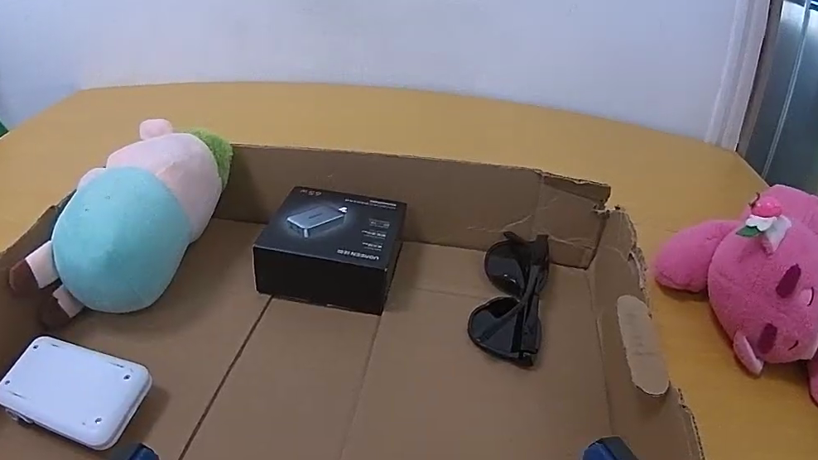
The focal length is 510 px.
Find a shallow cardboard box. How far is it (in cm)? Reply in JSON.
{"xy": [649, 350], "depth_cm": 25.2}
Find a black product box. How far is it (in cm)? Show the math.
Pixel: (330, 248)
Endpoints: (257, 236), (397, 260)
Apparent size = √((397 − 257)² + (260 − 236)²) = 142 px
Actual size ≈ 10.3 cm
Distance = focal length × actual size / apparent size = 510 × 10.3 / 142 = 37.0 cm
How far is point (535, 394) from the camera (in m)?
0.31
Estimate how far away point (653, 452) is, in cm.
22.8
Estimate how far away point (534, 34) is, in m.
0.73
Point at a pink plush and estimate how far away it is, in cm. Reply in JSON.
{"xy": [772, 282], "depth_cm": 29.2}
